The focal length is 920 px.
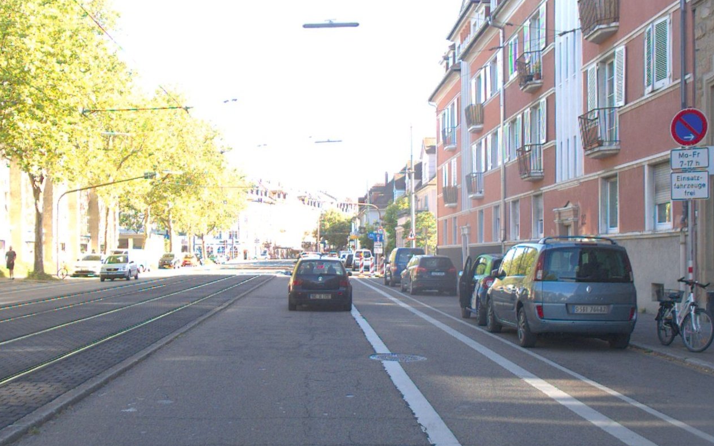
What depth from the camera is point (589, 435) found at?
8.03 meters

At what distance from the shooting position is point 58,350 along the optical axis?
12.8 m

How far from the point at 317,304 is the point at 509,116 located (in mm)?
17587

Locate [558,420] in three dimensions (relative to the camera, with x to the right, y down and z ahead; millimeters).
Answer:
(1901, 1780, 8700)

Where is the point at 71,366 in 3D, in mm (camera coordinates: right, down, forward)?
(-3504, 1676, 11120)

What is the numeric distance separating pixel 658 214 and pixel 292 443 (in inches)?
659

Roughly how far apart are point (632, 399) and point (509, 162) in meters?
28.4

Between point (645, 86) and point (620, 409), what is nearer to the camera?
point (620, 409)

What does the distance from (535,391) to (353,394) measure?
2.15 meters

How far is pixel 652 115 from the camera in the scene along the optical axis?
2236 cm

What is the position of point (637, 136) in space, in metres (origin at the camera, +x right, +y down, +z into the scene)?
(7.03, -2.07, 23.36)

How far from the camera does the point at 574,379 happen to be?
11561mm

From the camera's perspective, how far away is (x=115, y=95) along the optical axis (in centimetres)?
5866

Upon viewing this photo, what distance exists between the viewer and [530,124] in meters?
34.4

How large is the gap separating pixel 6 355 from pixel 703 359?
32.0ft

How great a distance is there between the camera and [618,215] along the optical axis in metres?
24.6

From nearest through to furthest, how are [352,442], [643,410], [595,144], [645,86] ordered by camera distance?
1. [352,442]
2. [643,410]
3. [645,86]
4. [595,144]

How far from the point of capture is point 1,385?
30.6ft

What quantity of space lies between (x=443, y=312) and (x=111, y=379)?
15069 mm

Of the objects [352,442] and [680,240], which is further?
[680,240]

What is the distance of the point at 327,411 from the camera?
348 inches

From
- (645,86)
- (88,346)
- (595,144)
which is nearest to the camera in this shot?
(88,346)
